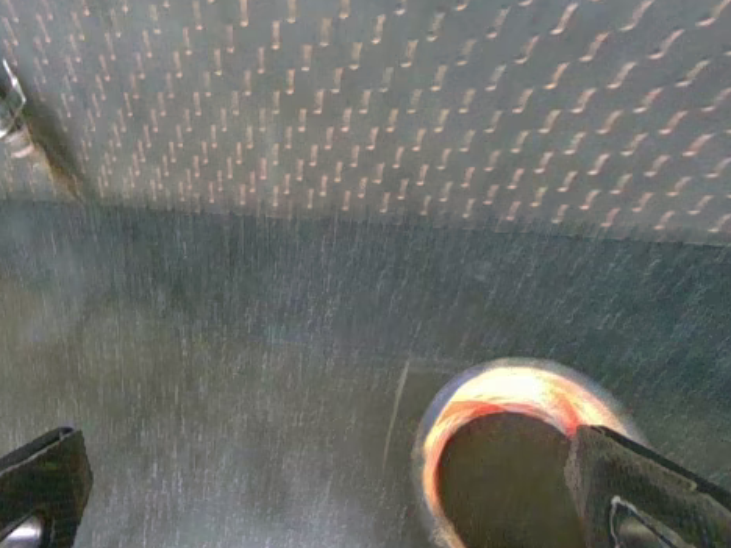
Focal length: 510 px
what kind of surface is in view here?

Dark grey, streaky flat surface

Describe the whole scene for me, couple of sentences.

A dark grey, streaky surface fills the lower part of the view, with a lighter grey panel covered in rows of small pale marks across the top. A bright ring with white, orange and red tones around a dark centre sits at lower right, partly behind a dark gripper finger, and a shiny object is cut off at the left edge. Another gripper finger shows at lower left.

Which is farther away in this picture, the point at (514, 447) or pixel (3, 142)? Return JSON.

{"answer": "pixel (3, 142)"}

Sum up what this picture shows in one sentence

A grainy wrist-camera view of two dark gripper fingers over a grey surface, with a glowing-looking ring around a dark centre near the right finger and a patterned grey panel behind.

